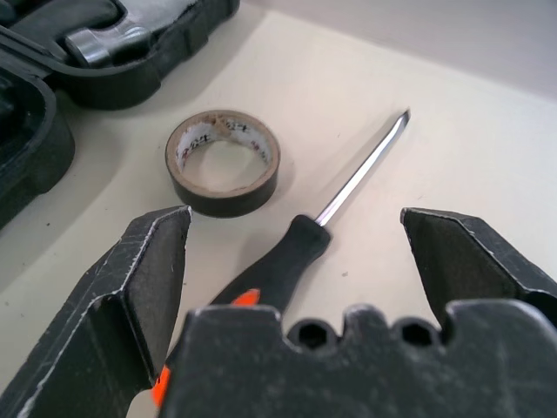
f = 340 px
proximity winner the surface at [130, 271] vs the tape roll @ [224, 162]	the surface at [130, 271]
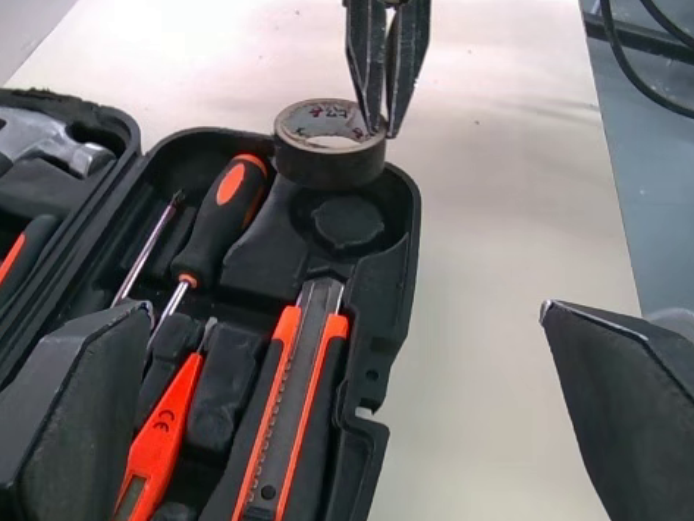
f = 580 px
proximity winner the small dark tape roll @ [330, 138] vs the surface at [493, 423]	the surface at [493, 423]
